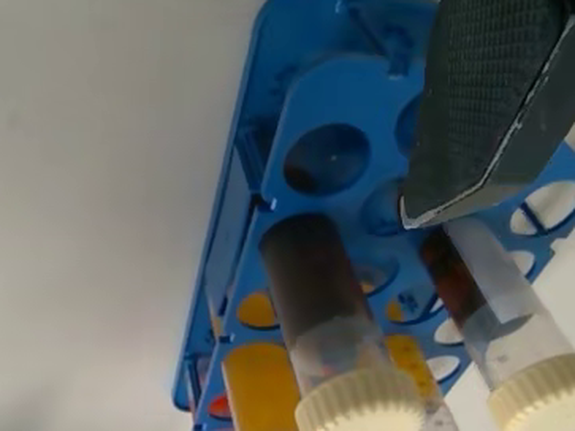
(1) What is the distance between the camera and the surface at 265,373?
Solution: 23.9 centimeters.
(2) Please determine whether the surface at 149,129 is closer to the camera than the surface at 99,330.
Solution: Yep.
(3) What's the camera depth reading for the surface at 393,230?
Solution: 22.3 centimeters.
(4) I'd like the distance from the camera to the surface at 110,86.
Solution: 20.5 centimeters.
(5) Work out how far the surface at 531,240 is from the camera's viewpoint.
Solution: 24.0 centimeters.
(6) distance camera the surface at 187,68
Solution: 20.9 centimeters.
